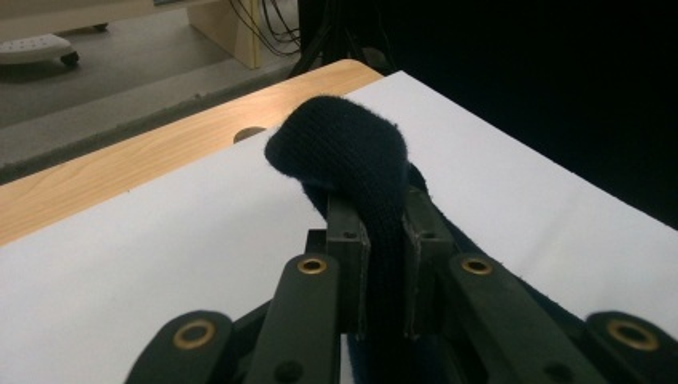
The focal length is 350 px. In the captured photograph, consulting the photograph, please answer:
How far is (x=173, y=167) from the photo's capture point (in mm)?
370

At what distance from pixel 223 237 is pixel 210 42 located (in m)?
1.73

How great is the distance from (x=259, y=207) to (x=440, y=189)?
18.4 centimetres

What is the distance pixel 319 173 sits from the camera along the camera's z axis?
0.318 ft

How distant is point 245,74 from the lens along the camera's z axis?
1.57m

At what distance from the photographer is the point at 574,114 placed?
29.15 inches

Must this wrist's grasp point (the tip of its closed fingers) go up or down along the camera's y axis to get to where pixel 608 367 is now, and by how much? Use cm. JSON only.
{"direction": "down", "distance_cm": 1.9}

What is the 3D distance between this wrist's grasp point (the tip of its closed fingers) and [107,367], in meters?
0.22

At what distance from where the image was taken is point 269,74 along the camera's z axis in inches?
62.92

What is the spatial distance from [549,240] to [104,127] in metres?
1.43

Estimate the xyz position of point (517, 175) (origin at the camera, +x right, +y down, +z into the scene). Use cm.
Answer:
(20.1, -1.9, 39.1)

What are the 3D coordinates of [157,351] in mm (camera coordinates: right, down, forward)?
(-28, 25, 53)

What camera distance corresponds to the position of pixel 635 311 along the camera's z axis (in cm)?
29.0

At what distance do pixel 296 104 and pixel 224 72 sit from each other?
4.151 feet

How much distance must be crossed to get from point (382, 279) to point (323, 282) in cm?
2.7

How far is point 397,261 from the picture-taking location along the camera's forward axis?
0.293ft

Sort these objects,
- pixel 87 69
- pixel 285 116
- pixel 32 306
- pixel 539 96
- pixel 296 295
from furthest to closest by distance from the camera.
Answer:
pixel 87 69 → pixel 539 96 → pixel 285 116 → pixel 32 306 → pixel 296 295

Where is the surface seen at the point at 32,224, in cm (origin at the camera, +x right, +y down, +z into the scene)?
(-27.3, 2.9, 30.6)

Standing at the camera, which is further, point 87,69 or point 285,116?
point 87,69

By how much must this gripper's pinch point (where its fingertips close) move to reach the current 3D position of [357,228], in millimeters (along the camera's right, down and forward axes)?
(-5, 1, -28)

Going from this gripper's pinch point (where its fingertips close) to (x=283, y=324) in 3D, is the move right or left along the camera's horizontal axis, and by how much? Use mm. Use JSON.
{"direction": "left", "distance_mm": 19}

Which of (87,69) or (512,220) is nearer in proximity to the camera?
(512,220)

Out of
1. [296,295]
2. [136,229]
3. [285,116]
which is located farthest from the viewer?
[285,116]

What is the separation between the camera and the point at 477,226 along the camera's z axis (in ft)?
1.10

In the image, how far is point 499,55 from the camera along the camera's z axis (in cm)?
82.2

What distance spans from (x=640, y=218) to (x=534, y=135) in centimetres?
51.3
